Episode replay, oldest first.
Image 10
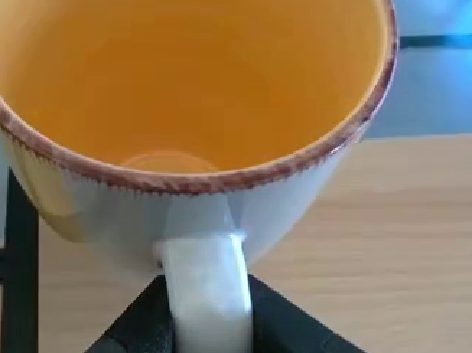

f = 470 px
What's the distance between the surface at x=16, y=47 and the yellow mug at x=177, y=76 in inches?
2.0
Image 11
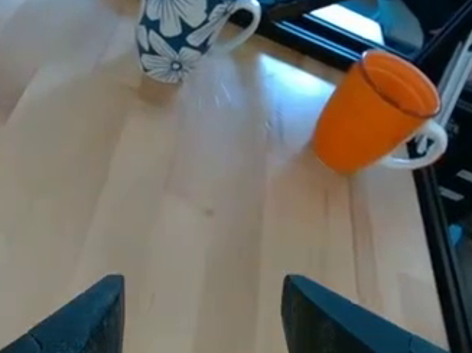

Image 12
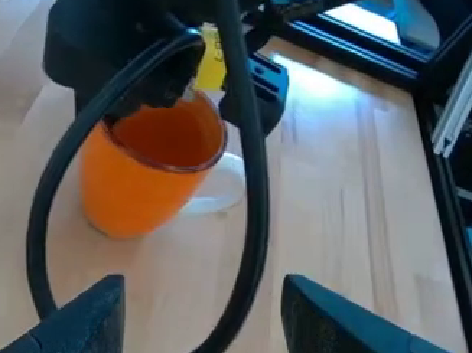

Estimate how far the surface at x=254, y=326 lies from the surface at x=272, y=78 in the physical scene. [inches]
7.3
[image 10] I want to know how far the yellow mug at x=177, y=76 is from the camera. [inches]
5.8
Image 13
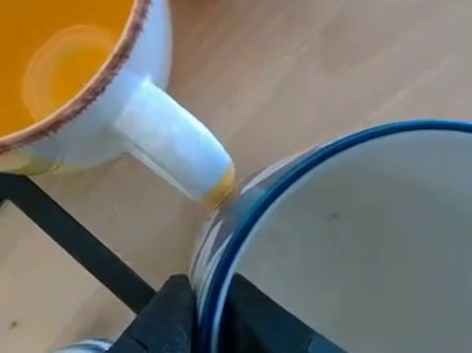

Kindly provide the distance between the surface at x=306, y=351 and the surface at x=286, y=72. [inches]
12.3
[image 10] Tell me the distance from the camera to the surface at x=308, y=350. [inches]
2.7
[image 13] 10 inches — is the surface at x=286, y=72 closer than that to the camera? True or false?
false
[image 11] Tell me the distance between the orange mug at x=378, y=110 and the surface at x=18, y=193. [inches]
12.9
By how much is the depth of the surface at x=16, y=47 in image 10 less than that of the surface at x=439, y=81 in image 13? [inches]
10.2
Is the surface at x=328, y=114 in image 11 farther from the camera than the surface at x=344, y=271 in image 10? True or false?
true
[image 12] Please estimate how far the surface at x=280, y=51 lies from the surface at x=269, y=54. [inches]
0.9
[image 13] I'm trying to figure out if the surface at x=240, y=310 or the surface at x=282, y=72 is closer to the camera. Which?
surface at x=240, y=310
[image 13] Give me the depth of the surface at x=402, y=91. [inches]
14.4
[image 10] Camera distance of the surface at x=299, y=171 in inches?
3.4
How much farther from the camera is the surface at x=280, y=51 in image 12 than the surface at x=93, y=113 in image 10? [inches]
18.9
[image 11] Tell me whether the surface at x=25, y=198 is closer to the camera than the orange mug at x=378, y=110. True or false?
true
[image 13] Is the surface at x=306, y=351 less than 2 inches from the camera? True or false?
false
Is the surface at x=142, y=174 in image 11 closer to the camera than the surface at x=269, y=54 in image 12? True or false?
true
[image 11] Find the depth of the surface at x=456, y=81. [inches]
24.7
